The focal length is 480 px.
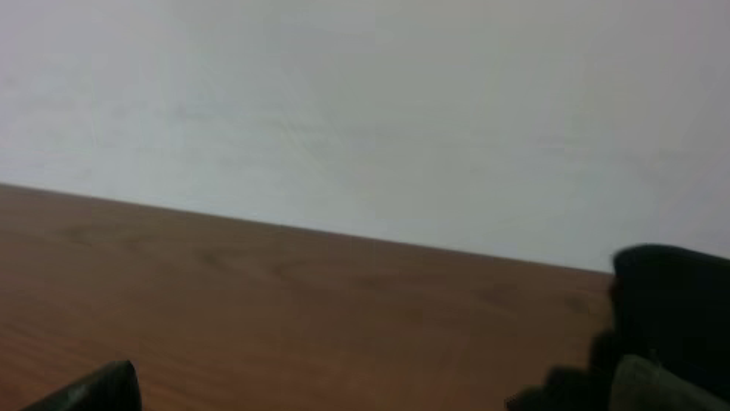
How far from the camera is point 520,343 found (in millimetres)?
456

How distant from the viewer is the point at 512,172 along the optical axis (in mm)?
567

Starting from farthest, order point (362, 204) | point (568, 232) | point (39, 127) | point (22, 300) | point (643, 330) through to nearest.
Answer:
point (39, 127)
point (362, 204)
point (568, 232)
point (22, 300)
point (643, 330)

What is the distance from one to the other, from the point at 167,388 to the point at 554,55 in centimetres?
49.3

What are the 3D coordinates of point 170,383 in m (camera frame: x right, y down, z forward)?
(-0.161, 0.148, 0.393)

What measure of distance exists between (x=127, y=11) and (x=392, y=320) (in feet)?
1.672

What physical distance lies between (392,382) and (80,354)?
27.8 cm

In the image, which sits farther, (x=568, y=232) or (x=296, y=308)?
(x=568, y=232)

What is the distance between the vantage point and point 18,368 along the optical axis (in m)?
0.402

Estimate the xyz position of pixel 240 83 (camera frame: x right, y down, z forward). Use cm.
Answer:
(-15.8, -15.4, 61.5)

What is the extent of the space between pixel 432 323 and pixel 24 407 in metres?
0.355

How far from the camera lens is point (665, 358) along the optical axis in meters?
0.367

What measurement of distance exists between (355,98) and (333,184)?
11.6 cm

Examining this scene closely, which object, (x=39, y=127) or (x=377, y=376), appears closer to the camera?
(x=377, y=376)

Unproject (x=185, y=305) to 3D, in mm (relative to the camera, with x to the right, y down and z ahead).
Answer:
(-186, 104, 495)

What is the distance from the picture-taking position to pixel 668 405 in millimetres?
75

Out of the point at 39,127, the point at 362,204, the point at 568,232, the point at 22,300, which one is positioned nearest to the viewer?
the point at 22,300

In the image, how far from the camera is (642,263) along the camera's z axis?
45.2 centimetres

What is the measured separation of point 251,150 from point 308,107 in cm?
10.3

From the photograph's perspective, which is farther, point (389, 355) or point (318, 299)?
point (318, 299)

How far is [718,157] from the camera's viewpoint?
19.81 inches

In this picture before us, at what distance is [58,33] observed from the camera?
658mm

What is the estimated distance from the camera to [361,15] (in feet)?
1.798
